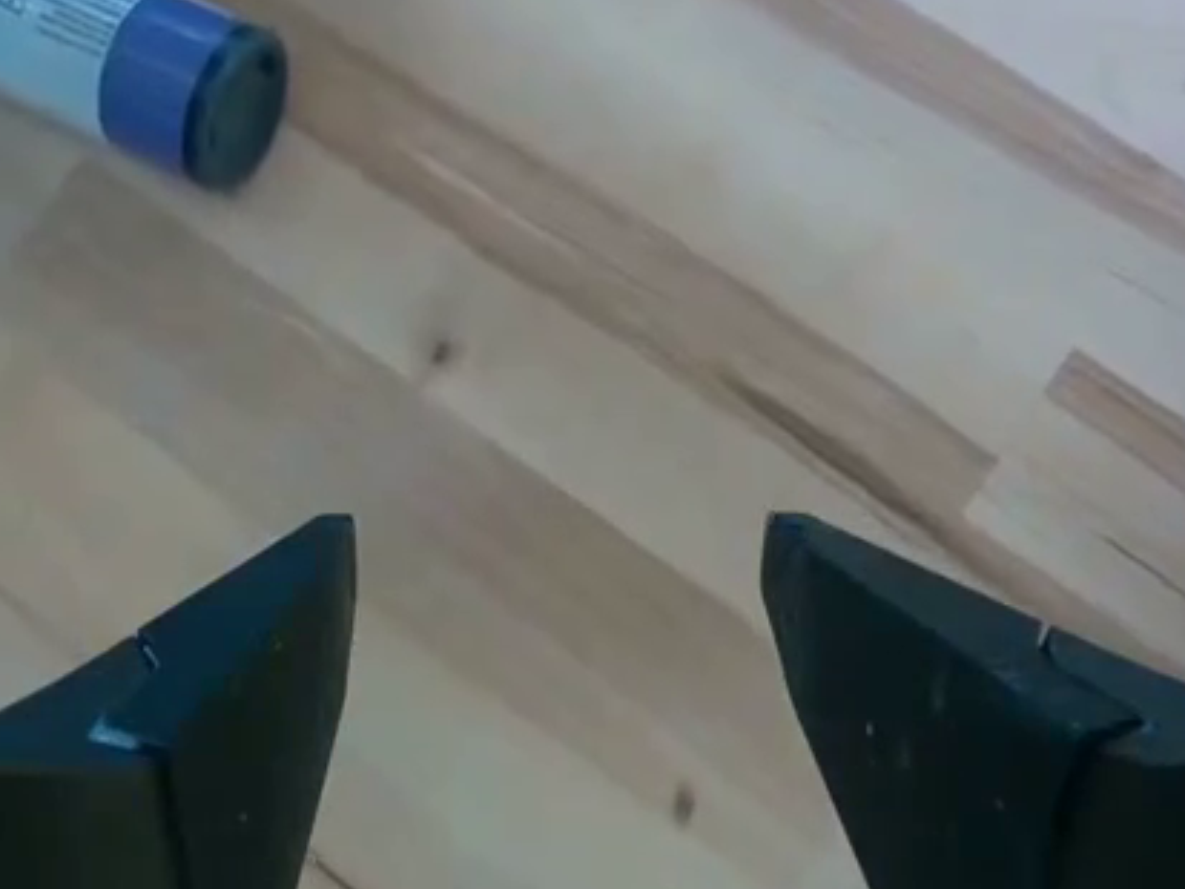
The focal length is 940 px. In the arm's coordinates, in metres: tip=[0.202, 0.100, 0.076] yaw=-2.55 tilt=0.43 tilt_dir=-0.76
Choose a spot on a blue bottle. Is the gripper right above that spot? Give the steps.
Blue bottle: at (41, 24)
Where the gripper would land: (588, 523)
Gap right in the picture: about -0.105 m
Gap up in the picture: about 0.097 m
Picture right, in the arm's axes = (cos(yaw), sin(yaw)) = (cos(-2.55), sin(-2.55)) = (-0.830, -0.558)
Picture up, in the arm's axes = (-sin(yaw), cos(yaw)) = (0.558, -0.830)
Move = gap right * picture right + gap up * picture up = -0.105 * (-0.830, -0.558) + 0.097 * (0.558, -0.830) = (0.141, -0.022) m
Goal = tip + move = (0.202, 0.100) + (0.141, -0.022) = (0.343, 0.078) m
Length of the move = sqrt(0.141^2 + (-0.022)^2) = 0.143 m
Lined up (within 0.02 m)? 0.143 >= 0.02, so no
